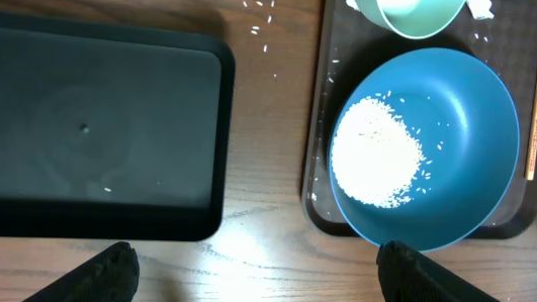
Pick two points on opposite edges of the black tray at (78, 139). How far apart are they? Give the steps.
True span: about 18.7 cm
Edge pixels: (77, 236), (82, 22)
Span in the image = sqrt((82 - 77)^2 + (236 - 22)^2) = 214 px
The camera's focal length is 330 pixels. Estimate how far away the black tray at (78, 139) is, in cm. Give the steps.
Distance = focal length * true span / span in the image = 330 * 18.7 / 214 = 28.8 cm
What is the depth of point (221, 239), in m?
0.35
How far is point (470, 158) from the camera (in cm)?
35.7
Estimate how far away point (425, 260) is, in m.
0.08
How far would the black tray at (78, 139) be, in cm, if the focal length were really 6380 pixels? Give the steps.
Distance = focal length * true span / span in the image = 6380 * 18.7 / 214 = 557.5 cm
